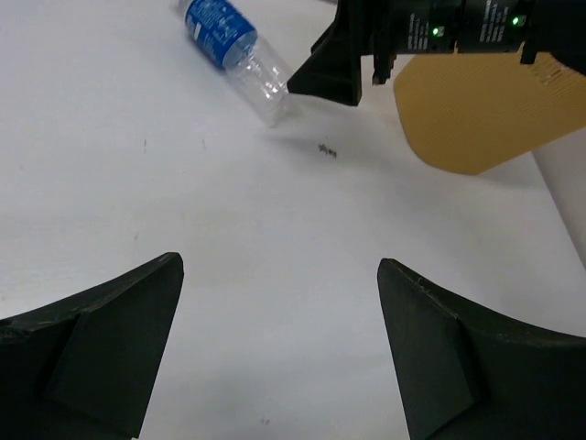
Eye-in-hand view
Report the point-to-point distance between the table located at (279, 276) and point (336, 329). 88 mm
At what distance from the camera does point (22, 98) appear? 339 mm
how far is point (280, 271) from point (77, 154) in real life 234 mm
